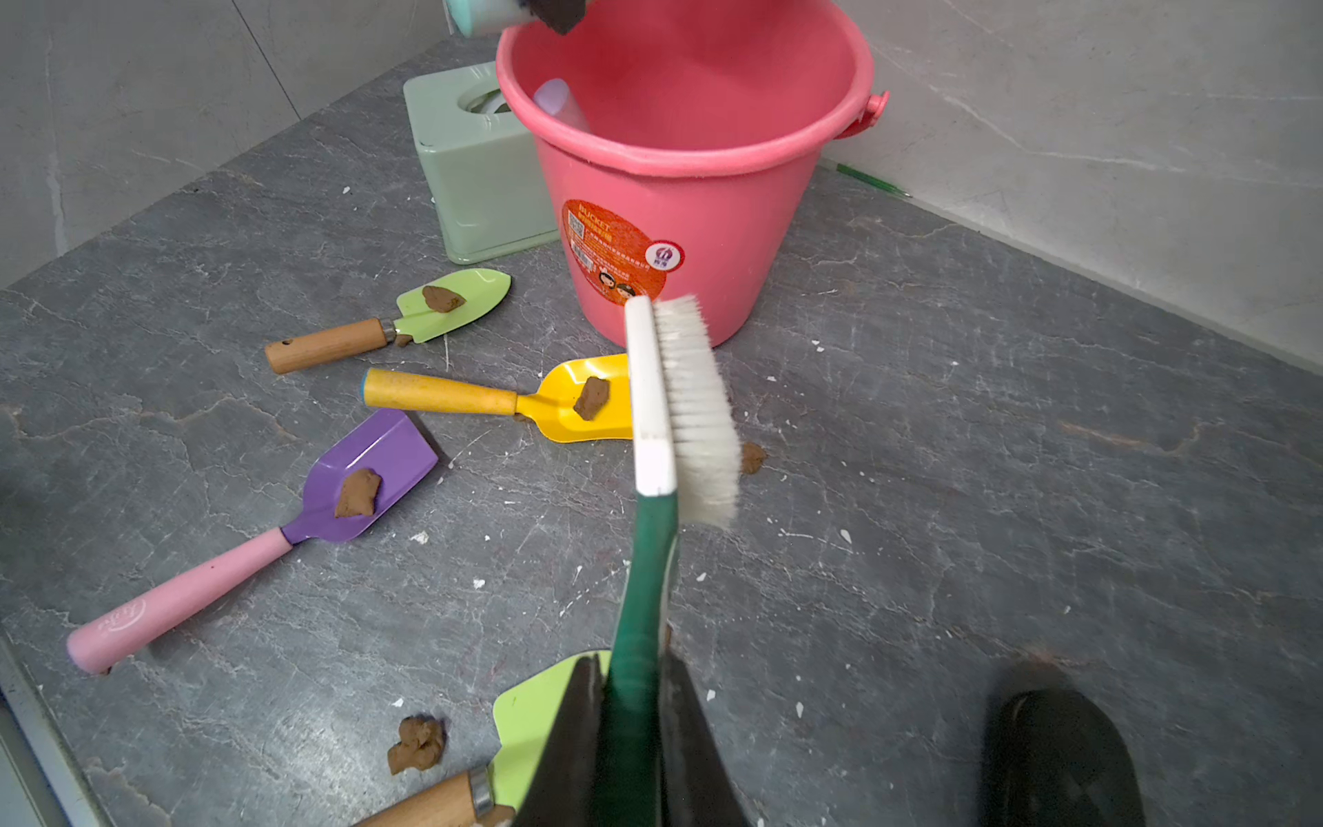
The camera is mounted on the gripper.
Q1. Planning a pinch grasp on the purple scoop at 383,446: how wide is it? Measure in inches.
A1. roughly 2 in

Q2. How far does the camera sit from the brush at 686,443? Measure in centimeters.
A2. roughly 12 cm

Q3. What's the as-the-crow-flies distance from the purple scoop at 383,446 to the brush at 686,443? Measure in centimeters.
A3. roughly 29 cm

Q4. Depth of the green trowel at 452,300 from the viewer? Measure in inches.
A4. roughly 16 in

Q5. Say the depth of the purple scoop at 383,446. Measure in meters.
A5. roughly 0.33 m

